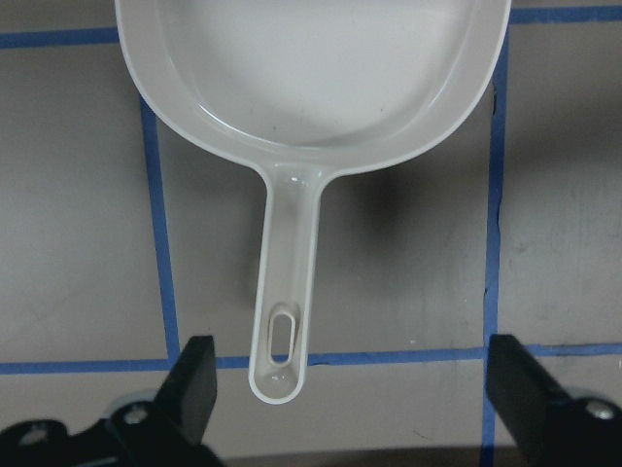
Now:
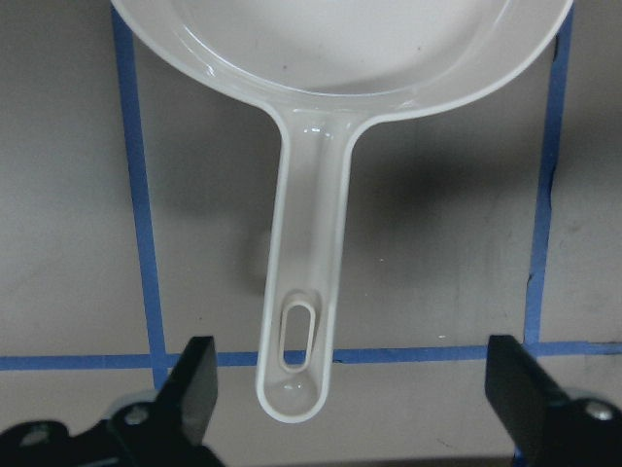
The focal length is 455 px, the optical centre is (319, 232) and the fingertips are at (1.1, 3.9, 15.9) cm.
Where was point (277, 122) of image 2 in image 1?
[263, 175]
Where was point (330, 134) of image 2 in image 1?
[306, 182]
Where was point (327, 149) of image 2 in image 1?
[303, 194]
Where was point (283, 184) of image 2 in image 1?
[268, 222]
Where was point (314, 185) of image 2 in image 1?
[294, 221]
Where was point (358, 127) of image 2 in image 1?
[326, 177]
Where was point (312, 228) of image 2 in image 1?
[292, 254]
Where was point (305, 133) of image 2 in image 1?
[286, 182]
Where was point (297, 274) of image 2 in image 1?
[281, 290]
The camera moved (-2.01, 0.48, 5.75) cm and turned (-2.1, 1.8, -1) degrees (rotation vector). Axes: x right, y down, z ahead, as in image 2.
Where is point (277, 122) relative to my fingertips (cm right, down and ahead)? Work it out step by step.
Same point in image 1: (263, 175)
Lens distortion: small
With the camera's turn undone = (263, 175) rotated by (2.1, -1.8, 1) degrees = (249, 157)
Parallax in y = 157 - 122 = 35 px
Pixels from centre = 157 - 232 = -75 px
Depth = (focal length · move down - pixels from centre · move ahead) / parallax = (455 · 0.48 - (-75) · 5.75) / 35 = (218.4 - (-431.25)) / 35 = 649.65 / 35 = 18.6 cm
Right of the camera = (x - centre x) · depth / focal length = (277 - 319) · 18.6 / 455 = -1.7 cm
Down from the camera = (y - centre y) · depth / focal length = (122 - 232) · 18.6 / 455 = -4.5 cm
From the fingertips = (right, down, depth) - fingertips = (-1.7, -4.5, 18.6) - (1.1, 3.9, 15.9) = (-2.8, -8.4, 2.7) cm
Would closing now pinch that exact spot? no
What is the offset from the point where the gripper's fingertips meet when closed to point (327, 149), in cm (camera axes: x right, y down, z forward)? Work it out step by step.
Same point in image 1: (303, 194)
Lens distortion: small
With the camera's turn undone = (303, 194) rotated by (2.1, -1.8, 1) degrees = (289, 177)
Parallax in x = 289 - 327 = -38 px
Pixels from centre = 289 - 319 = -30 px
Depth = (focal length · move right - pixels from centre · move ahead) / parallax = (455 · (-2.01) - (-30) · 5.75) / (-38) = (-914.55 - (-172.5)) / (-38) = -742.05 / (-38) = 19.5 cm
Right of the camera = (x - centre x) · depth / focal length = (327 - 319) · 19.5 / 455 = 0.3 cm
Down from the camera = (y - centre y) · depth / focal length = (149 - 232) · 19.5 / 455 = -3.6 cm
From the fingertips = (right, down, depth) - fingertips = (0.3, -3.6, 19.5) - (1.1, 3.9, 15.9) = (-0.8, -7.5, 3.6) cm
Would closing now pinch that exact spot? no
